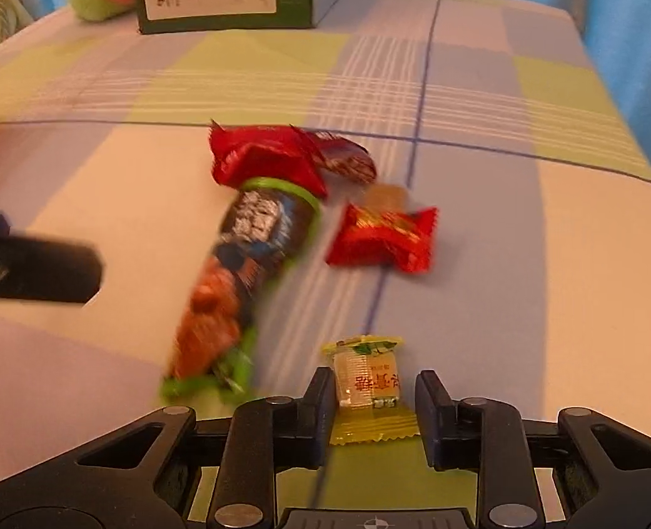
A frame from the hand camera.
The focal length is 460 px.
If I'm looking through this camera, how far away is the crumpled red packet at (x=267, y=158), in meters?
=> 0.232 m
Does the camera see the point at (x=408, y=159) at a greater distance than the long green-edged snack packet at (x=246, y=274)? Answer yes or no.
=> yes
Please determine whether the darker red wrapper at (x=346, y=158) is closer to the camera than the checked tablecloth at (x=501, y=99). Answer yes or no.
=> yes
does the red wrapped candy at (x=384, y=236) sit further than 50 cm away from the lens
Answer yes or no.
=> no
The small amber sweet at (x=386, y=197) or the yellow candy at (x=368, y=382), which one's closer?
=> the yellow candy
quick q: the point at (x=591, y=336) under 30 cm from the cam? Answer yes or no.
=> yes
